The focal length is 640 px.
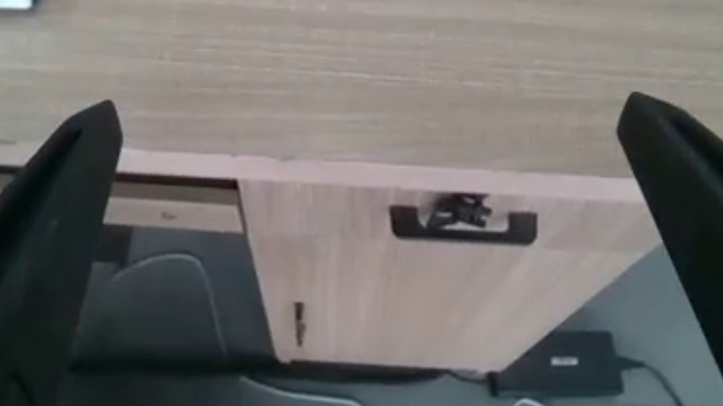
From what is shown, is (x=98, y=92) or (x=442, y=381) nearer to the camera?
(x=98, y=92)

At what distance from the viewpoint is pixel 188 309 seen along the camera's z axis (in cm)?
105.5

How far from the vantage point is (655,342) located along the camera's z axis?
1188 millimetres

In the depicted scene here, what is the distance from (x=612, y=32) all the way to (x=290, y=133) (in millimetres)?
252

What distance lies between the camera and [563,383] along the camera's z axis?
1088 mm

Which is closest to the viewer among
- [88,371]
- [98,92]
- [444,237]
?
[98,92]

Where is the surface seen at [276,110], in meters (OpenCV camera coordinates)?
(-0.054, -0.060, 0.401)

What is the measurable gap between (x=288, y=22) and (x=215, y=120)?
3.62 inches

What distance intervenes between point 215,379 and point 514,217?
697 millimetres

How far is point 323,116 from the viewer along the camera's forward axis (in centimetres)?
40.4

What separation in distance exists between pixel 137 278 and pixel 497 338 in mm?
598

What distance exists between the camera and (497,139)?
41.6cm

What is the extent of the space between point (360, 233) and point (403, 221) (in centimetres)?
4.9

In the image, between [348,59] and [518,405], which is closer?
[348,59]

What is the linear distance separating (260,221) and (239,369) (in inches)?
23.13

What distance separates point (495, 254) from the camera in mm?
577

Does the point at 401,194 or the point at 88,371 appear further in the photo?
the point at 88,371

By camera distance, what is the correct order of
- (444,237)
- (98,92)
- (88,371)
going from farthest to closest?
(88,371), (444,237), (98,92)

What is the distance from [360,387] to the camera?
1.081 metres

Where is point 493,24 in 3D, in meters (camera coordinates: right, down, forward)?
(0.094, -0.129, 0.455)

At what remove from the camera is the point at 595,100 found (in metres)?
0.442

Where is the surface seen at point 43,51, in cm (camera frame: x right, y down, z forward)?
(-20.9, -10.0, 40.0)

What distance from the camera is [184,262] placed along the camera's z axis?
109.0 centimetres
